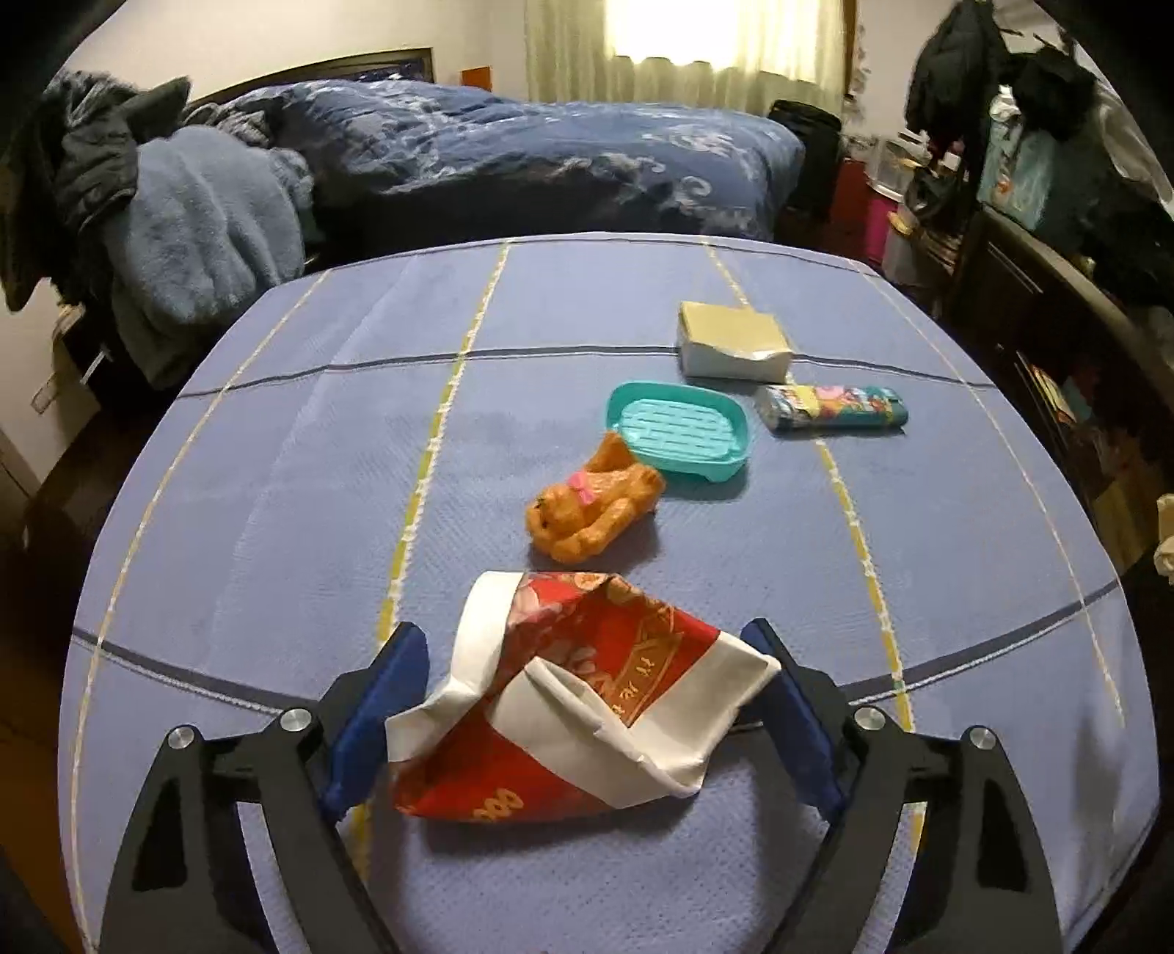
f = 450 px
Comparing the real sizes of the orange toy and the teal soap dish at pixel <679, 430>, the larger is the teal soap dish.
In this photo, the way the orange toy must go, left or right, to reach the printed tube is right.
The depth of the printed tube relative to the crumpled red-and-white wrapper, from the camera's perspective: farther.
